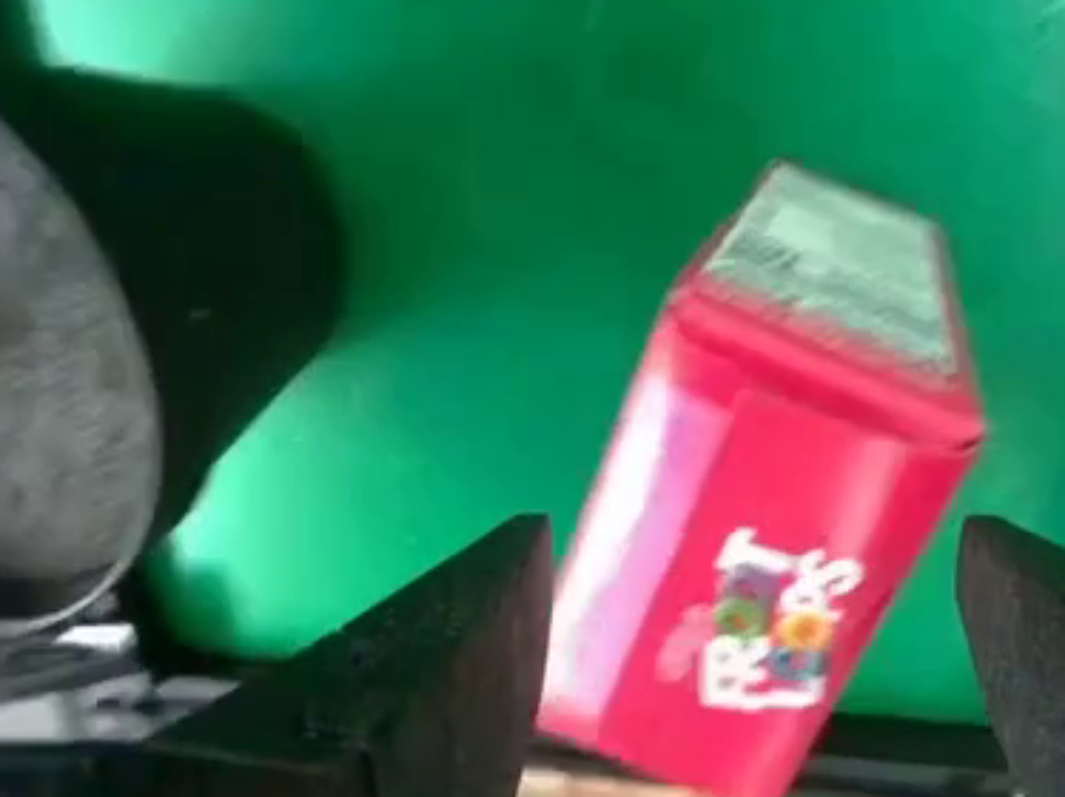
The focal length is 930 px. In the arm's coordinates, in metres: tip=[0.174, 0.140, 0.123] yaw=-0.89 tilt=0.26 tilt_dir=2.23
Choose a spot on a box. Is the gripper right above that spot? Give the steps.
Box: at (736, 619)
Going straight down, the gripper lands at: (764, 541)
Error right in the image ~ -0.003 m
Error up in the image ~ -0.012 m
Image right, in the arm's axes = (cos(yaw), sin(yaw)) = (cos(-0.89), sin(-0.89)) = (0.629, -0.777)
Image up, in the arm's axes = (-sin(yaw), cos(yaw)) = (0.777, 0.629)
Move = error right * image right + error up * image up = -0.003 * (0.629, -0.777) + (-0.012) * (0.777, 0.629) = (-0.011, -0.005) m
Goal = tip + move = (0.174, 0.140) + (-0.011, -0.005) = (0.163, 0.135) m
Distance to move = sqrt((-0.011)**2 + (-0.005)**2) = 0.012 m
Lined up (within 0.02 m)? 0.012 < 0.02, so yes
